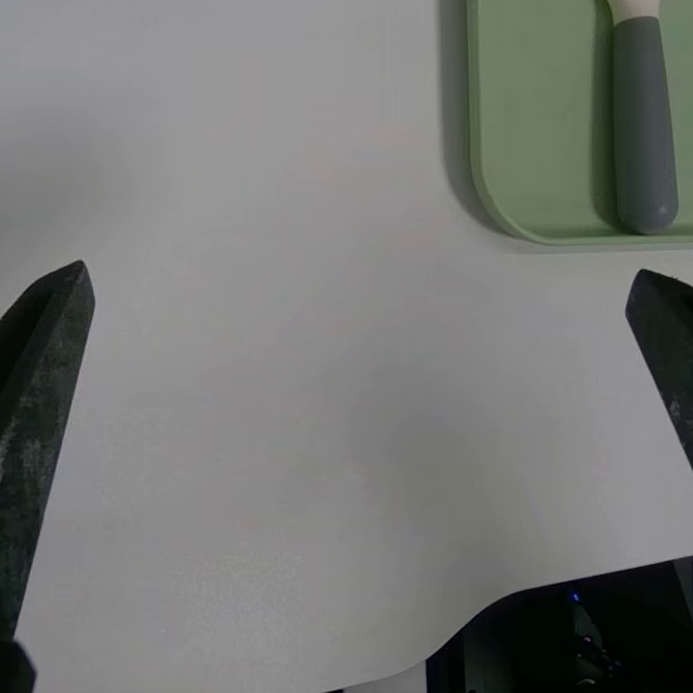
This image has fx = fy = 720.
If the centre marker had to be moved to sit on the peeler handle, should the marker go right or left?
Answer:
right
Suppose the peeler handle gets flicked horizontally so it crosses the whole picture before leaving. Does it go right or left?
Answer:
left
